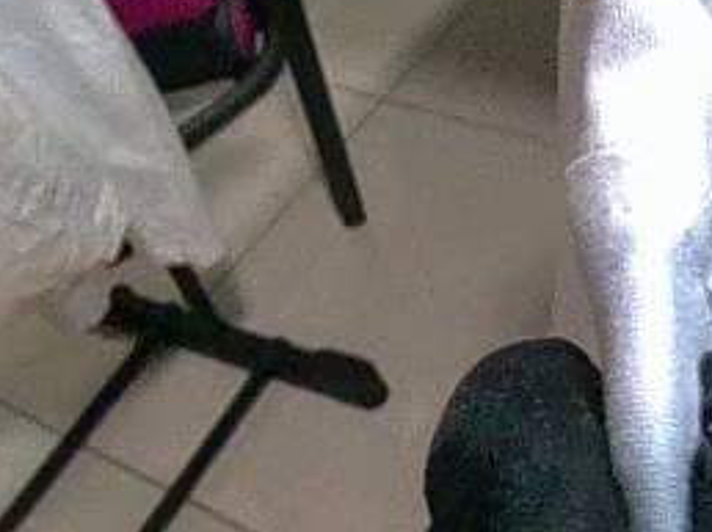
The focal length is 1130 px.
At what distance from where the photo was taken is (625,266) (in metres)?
0.077

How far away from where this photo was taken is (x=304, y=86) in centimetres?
104.5

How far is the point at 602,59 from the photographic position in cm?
8.7

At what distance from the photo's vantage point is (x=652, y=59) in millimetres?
88

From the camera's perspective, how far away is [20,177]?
72.4 centimetres

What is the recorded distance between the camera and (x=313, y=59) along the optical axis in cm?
103.0

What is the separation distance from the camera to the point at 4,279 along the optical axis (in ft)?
2.488

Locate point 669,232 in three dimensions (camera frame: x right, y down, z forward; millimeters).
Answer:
(23, -2, 79)

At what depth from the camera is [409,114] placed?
4.130 feet

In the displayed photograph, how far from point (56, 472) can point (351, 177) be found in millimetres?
388

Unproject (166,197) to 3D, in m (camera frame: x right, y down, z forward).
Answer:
(-0.135, -0.049, 0.864)

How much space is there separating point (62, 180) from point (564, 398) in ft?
2.337

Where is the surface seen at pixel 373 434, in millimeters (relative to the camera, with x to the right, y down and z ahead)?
(19, 150, 992)

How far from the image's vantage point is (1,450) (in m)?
1.086

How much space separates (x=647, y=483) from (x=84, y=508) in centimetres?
100.1

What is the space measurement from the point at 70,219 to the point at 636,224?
0.725 metres
